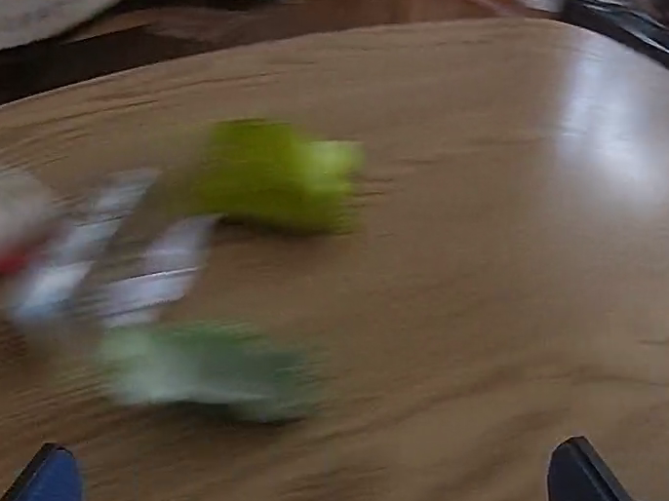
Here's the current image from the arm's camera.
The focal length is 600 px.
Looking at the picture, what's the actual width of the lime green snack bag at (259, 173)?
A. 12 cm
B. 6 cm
B
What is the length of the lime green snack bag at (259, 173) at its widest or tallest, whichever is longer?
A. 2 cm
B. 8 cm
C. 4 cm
B
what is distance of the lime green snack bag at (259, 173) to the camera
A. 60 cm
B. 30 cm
B
